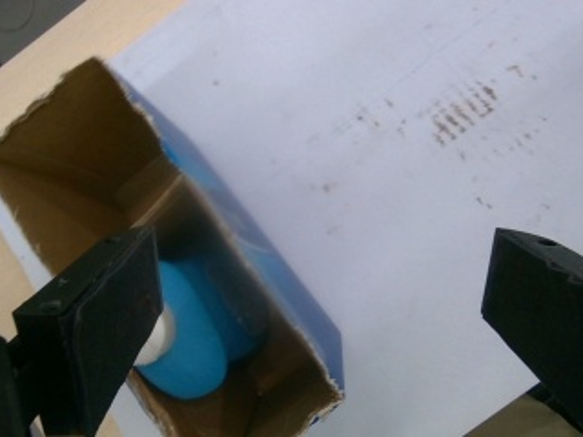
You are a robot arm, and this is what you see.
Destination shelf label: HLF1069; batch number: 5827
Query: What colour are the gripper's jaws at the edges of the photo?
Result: Black
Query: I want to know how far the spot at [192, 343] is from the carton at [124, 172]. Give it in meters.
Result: 0.226 m
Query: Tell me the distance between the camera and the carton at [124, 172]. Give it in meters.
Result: 0.376 m
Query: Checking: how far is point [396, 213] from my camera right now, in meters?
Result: 0.378 m
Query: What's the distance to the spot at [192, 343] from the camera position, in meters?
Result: 0.211 m
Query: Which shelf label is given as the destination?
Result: The destination shelf label is HLF1069.
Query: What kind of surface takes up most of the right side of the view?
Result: It is a white, paper-like surface with some brown marks on it.
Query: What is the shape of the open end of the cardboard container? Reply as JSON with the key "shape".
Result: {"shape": "rectangular"}
